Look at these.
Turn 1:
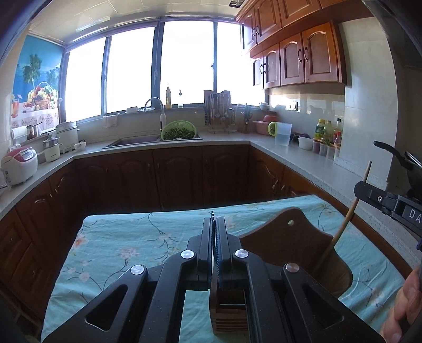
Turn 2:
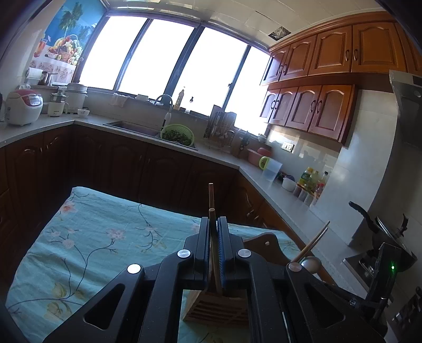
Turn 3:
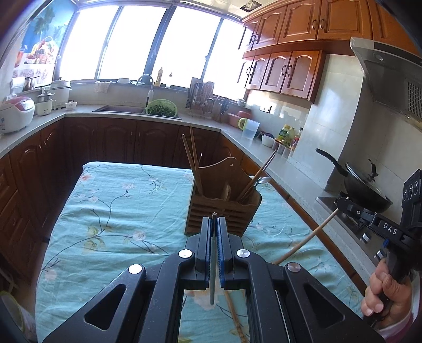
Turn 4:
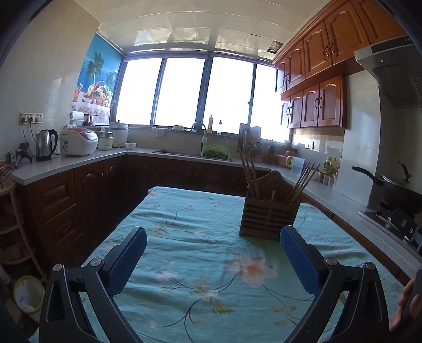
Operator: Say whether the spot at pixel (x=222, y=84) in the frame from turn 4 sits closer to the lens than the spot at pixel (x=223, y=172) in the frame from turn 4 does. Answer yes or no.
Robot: no
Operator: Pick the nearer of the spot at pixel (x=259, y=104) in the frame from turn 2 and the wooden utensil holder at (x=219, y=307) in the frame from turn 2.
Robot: the wooden utensil holder at (x=219, y=307) in the frame from turn 2
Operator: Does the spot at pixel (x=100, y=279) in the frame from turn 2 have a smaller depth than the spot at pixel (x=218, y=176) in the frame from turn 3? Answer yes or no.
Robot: yes
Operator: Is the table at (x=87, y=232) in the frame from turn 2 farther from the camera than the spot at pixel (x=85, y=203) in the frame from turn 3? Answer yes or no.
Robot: no
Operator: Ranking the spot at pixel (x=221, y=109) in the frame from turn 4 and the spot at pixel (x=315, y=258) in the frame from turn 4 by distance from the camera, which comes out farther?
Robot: the spot at pixel (x=221, y=109) in the frame from turn 4
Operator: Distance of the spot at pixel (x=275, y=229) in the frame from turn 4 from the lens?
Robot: 16.7 in
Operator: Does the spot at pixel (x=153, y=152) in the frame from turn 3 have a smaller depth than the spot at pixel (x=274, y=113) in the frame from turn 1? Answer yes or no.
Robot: yes
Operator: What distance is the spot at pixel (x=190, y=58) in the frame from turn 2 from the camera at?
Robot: 60.7 in
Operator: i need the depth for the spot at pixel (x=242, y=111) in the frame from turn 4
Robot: 85.2 in
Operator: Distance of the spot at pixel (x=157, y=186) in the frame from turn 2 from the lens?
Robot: 48.8 in
